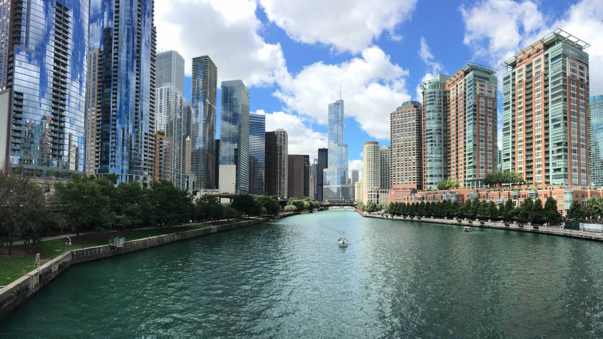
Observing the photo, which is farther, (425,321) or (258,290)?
(258,290)

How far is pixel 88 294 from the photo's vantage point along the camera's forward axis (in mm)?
50844

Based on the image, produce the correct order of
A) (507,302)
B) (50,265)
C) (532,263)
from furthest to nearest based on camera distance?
(532,263) > (50,265) > (507,302)

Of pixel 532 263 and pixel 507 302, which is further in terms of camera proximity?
pixel 532 263

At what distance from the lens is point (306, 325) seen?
133 feet

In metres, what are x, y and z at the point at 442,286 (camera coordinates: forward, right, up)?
(56.94, 23.76, -19.70)

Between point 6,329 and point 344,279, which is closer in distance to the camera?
point 6,329

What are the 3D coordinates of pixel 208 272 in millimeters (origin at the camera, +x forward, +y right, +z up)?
(66625, -18381, -20346)

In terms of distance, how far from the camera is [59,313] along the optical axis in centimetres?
4344

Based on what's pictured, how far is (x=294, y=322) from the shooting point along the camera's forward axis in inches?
1631

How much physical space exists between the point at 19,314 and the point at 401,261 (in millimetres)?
69073

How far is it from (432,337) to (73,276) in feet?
200

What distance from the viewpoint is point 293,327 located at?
3994 centimetres

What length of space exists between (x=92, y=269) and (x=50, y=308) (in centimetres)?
2351

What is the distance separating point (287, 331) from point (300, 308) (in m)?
7.43

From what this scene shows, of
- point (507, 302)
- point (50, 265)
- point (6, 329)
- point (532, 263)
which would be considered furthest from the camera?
point (532, 263)

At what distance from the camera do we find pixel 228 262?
76188 mm

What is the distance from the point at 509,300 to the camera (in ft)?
162

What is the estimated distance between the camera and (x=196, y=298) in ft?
164

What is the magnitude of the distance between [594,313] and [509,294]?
1031cm

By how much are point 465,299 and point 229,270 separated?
43.0m

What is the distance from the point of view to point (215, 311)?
145 feet

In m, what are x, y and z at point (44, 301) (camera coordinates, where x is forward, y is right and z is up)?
(47.34, -36.04, -18.59)
